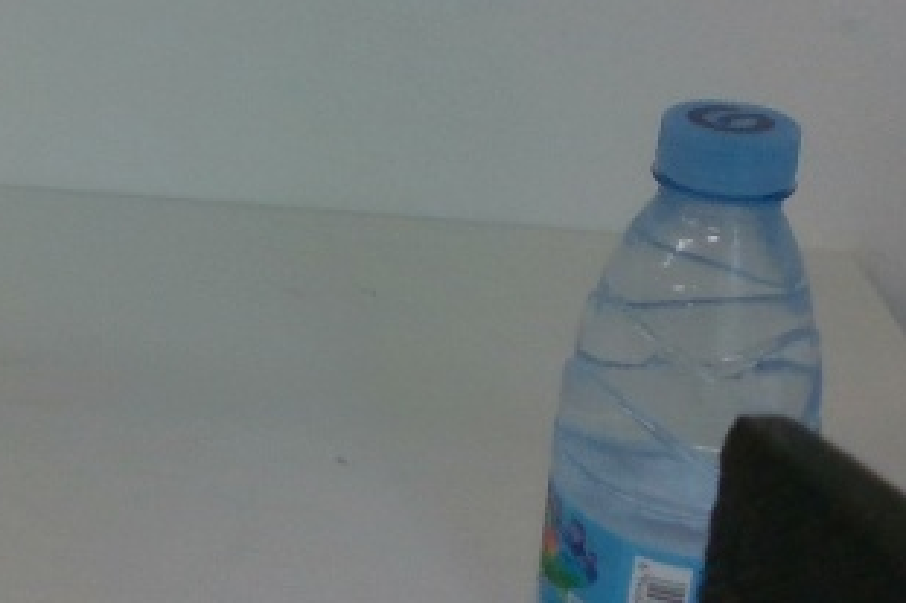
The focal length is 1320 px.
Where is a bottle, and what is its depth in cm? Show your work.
Pixel: (697, 336)
Edge pixels: (562, 378), (817, 405)
Apparent size = sqrt((817 - 562)^2 + (405 - 378)^2) = 256 px
Real size: about 6.0 cm
Distance = focal length * real size / apparent size = 1320 * 6.0 / 256 = 30.9 cm
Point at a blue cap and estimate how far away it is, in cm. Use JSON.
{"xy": [729, 150], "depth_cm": 30.3}
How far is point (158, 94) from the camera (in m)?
0.66
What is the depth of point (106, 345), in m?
0.53
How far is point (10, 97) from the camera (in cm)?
67.3
